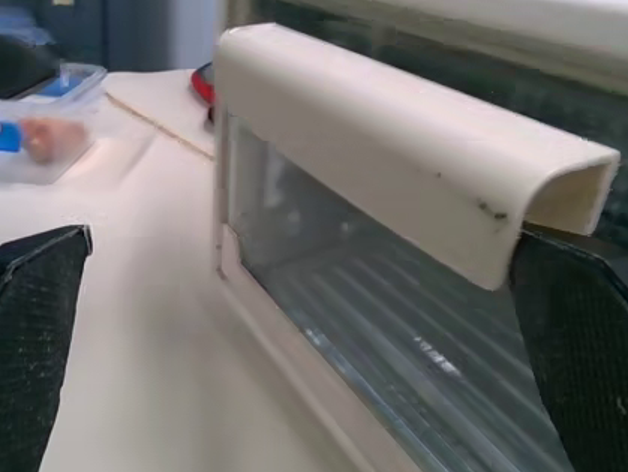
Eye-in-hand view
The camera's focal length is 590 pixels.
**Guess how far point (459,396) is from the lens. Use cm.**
24.3 centimeters

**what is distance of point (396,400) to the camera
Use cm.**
22.9 centimeters

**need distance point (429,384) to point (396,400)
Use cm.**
2.4 centimeters

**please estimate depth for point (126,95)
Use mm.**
633 millimeters

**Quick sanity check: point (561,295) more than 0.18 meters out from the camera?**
no

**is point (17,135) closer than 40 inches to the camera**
yes

